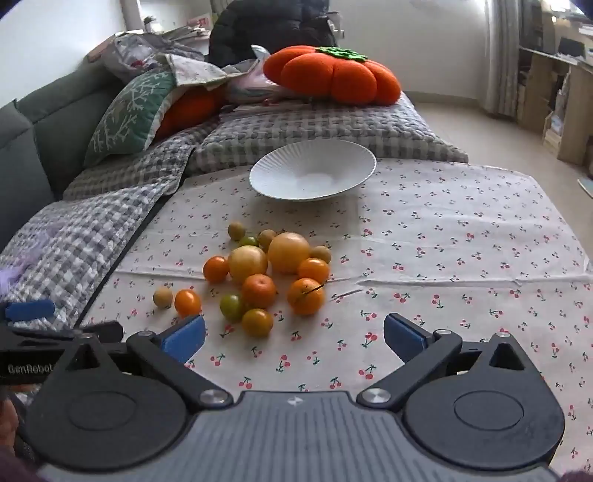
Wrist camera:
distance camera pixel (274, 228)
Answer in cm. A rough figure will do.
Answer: Somewhere near 41 cm.
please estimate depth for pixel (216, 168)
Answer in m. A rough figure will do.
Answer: Depth: 0.56 m.
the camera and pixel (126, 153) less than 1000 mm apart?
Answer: yes
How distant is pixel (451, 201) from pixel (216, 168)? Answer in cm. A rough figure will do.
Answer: About 47 cm, straight-line.
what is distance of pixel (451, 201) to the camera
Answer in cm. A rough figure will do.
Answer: Approximately 41 cm.
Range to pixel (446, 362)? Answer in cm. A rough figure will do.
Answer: 7 cm from the camera.
